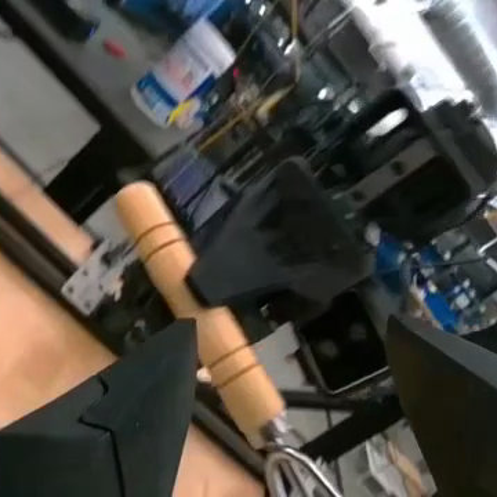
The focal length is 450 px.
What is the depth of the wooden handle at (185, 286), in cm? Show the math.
Real span ≈ 9.1 cm
Endpoints: (127, 187), (266, 422)
Span in the image = √((266 - 127)² + (422 - 187)²) = 273 px
Depth = focal length · real span / span in the image = 450 · 9.1 / 273 = 15.0 cm
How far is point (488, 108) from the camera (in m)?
3.77
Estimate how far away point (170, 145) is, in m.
0.95
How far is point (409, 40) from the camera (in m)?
3.77
